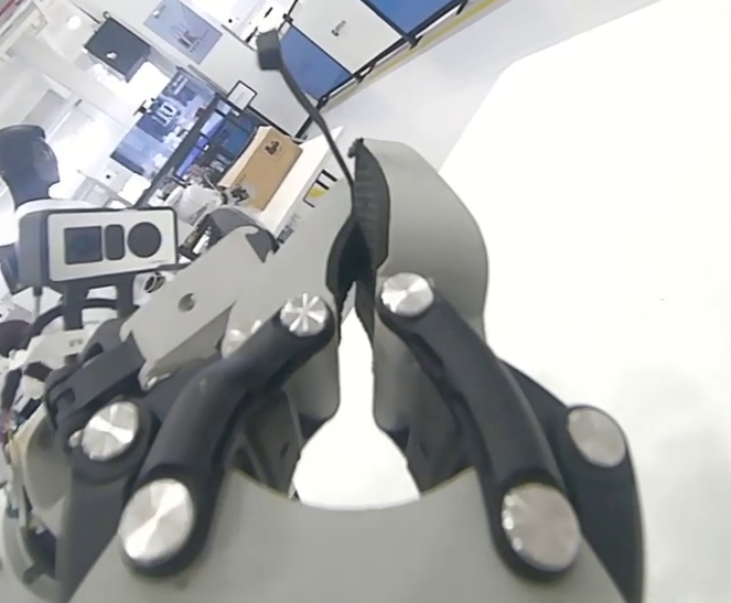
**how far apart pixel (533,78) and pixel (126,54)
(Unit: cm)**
517.3 cm

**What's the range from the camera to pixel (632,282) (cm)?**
32.3 cm

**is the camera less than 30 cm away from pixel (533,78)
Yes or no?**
no

